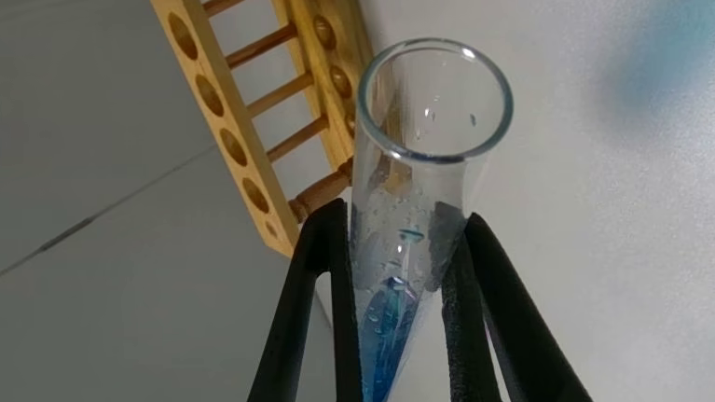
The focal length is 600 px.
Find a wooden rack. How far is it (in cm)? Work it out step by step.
Pixel: (319, 16)
Endpoints: (191, 88), (360, 9)
Size in pixels = sqrt((360 - 191)**2 + (88 - 9)**2) = 187 px
Actual size ~ 9.5 cm
Distance = focal length * actual size / size in pixels = 600 * 9.5 / 187 = 30.5 cm
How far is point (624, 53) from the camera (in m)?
0.209
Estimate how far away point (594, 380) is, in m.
0.336
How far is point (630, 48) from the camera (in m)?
0.206
